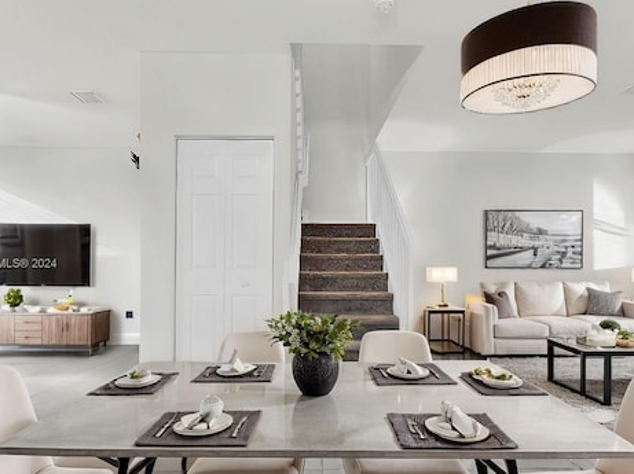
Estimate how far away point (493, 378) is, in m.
1.912
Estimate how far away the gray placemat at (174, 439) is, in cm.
136.7
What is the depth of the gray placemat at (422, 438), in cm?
135.7
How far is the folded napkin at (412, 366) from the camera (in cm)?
206.6
